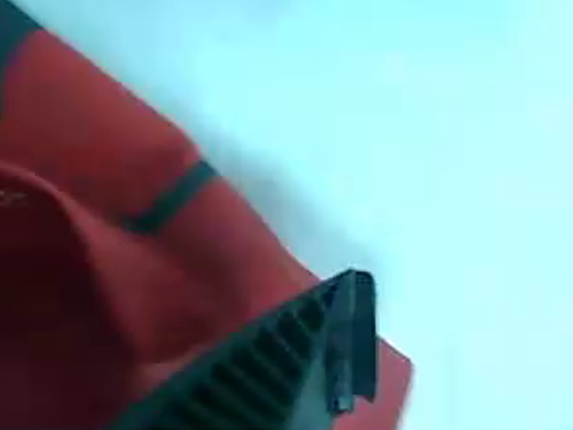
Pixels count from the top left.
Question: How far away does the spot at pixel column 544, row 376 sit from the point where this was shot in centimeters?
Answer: 18.8 centimeters

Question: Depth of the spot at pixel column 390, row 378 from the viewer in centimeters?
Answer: 18.3 centimeters

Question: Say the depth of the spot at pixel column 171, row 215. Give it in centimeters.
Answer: 17.3 centimeters

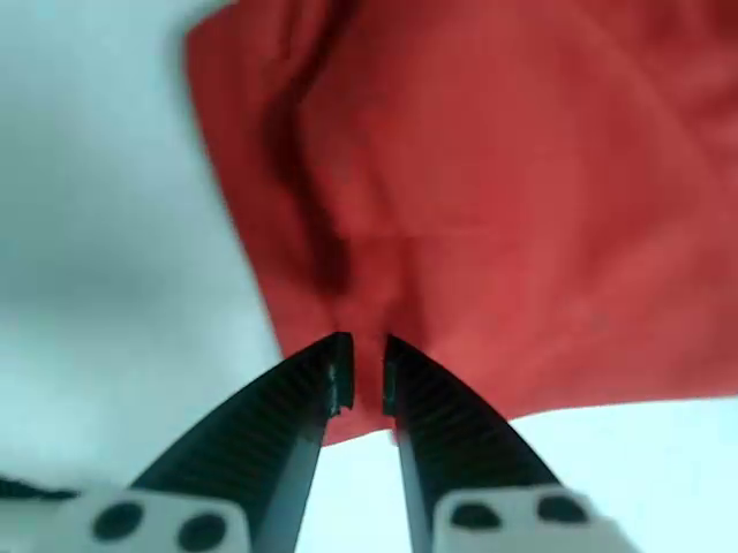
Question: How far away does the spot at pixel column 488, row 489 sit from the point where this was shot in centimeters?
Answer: 8.4 centimeters

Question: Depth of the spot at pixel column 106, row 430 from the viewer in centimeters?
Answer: 15.1 centimeters

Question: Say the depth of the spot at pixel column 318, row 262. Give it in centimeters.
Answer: 13.7 centimeters

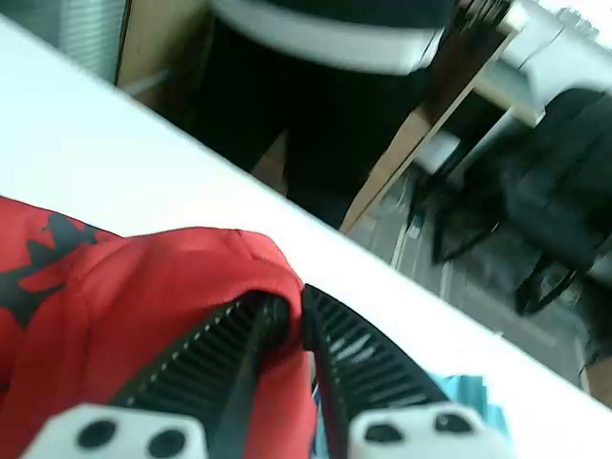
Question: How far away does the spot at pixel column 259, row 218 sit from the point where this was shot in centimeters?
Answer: 52.8 centimeters

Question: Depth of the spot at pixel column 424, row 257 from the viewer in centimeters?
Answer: 180.3 centimeters

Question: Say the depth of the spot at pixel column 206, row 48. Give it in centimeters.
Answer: 157.7 centimeters

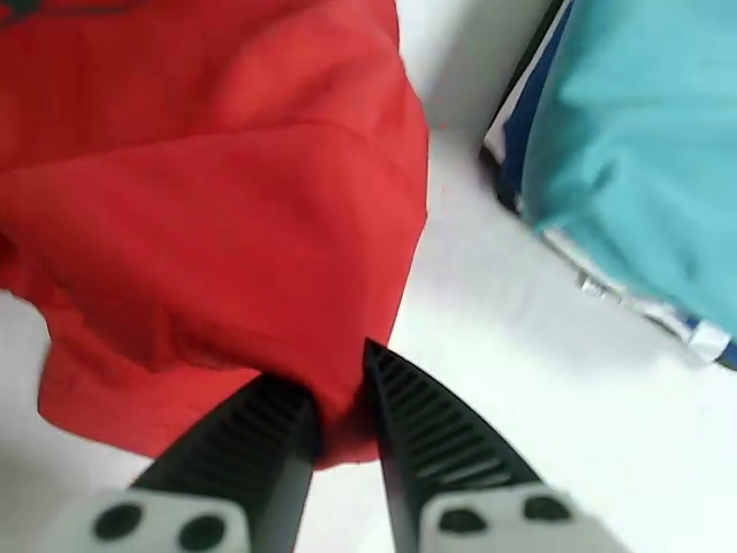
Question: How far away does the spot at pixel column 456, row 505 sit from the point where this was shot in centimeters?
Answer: 7.7 centimeters

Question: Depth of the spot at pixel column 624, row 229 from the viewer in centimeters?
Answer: 16.3 centimeters

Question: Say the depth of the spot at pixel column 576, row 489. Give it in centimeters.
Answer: 25.6 centimeters

